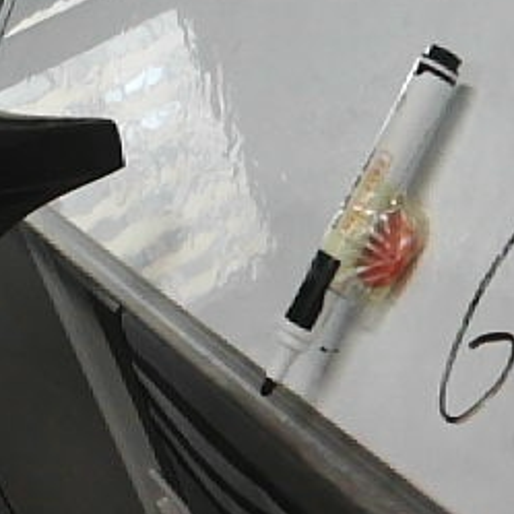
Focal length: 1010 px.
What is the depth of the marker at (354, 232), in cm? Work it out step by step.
True span ~ 13.6 cm
Edge pixels: (271, 390), (450, 53)
Span in the image = sqrt((450 - 271)**2 + (390 - 53)**2) = 382 px
Depth = focal length * true span / span in the image = 1010 * 13.6 / 382 = 36.0 cm
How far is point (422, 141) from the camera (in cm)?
36.0
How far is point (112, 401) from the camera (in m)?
1.073
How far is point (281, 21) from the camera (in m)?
0.490
